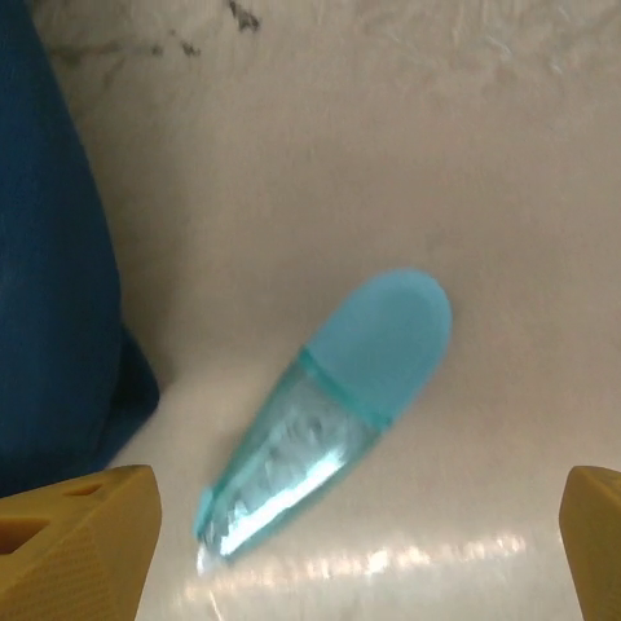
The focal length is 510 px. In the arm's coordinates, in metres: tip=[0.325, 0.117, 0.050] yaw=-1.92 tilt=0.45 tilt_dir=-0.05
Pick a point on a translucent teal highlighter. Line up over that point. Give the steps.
Translucent teal highlighter: pixel (333, 401)
Spot straight below the gripper: (376, 449)
Offset right in the image ≈ -0.009 m
Offset up in the image ≈ 0.011 m
Image right, in the arm's axes = (cos(yaw), sin(yaw)) = (cos(-1.92), sin(-1.92)) = (-0.342, -0.940)
Image up, in the arm's axes = (-sin(yaw), cos(yaw)) = (0.940, -0.342)
Move = offset right × image right + offset up × image up = -0.009 × (-0.342, -0.940) + 0.011 × (0.940, -0.342) = (0.013, 0.005) m
Target = tip + move = (0.325, 0.117) + (0.013, 0.005) = (0.338, 0.122) m
Distance to move = √(0.013² + 0.005²) = 0.014 m
Lined up already (within 0.02 m)? 0.014 < 0.02, so yes
